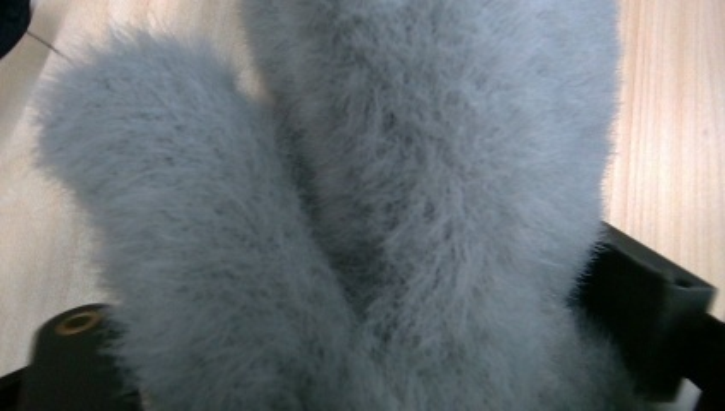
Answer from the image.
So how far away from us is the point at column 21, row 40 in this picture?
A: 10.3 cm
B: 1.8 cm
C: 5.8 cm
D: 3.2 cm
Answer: A
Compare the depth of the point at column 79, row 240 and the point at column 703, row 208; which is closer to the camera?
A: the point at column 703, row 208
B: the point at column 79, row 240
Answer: B
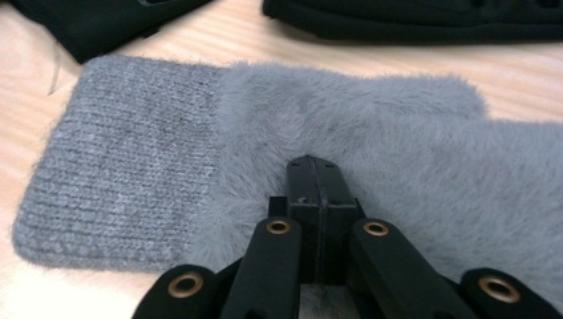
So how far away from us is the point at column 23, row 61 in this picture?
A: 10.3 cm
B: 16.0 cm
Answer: B
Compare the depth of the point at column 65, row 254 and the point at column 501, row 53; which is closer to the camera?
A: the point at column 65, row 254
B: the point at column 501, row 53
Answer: A
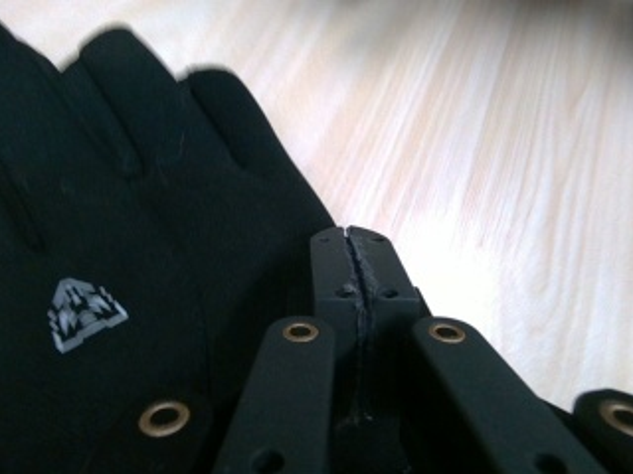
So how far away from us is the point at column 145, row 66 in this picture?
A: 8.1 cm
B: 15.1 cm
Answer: B
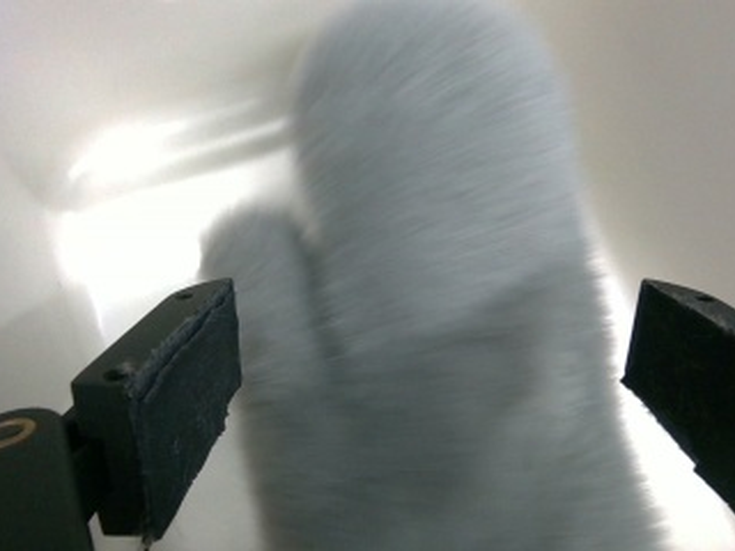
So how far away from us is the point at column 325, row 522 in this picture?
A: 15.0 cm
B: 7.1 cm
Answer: A
